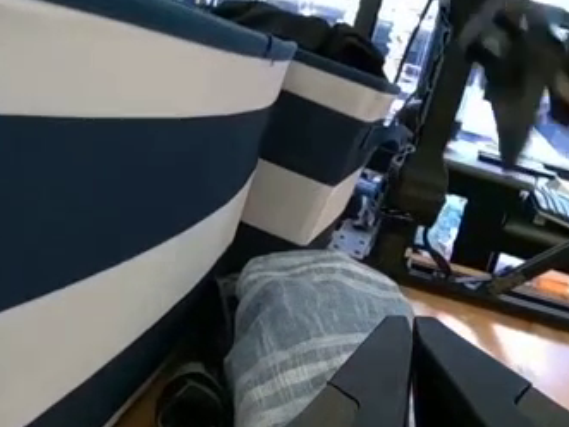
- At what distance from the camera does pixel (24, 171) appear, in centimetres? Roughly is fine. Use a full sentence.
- The estimated depth of pixel (24, 171) from the camera is 17 cm.
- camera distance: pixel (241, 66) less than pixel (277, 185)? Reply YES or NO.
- YES.
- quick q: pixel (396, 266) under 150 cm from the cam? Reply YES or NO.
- YES.
